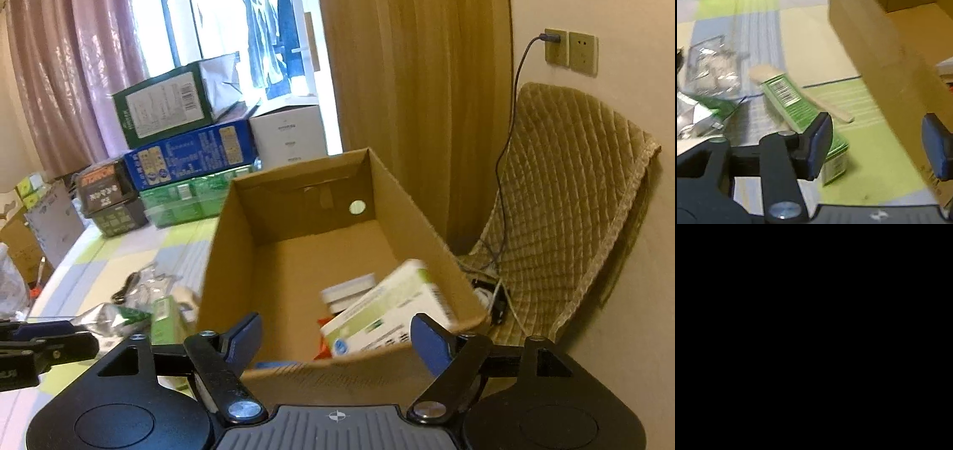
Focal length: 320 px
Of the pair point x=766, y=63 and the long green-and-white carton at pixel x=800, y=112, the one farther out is point x=766, y=63.
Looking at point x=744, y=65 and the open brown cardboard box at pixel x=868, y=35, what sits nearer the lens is the open brown cardboard box at pixel x=868, y=35.
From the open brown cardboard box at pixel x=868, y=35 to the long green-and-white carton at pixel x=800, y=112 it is 11.6 cm.
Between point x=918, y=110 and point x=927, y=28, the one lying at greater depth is point x=927, y=28.
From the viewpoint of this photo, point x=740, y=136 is 36.1 cm away.
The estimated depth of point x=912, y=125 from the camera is 30.6 cm.
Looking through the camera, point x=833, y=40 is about 46.2 cm away.
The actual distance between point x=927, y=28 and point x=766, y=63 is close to 26.2 cm.
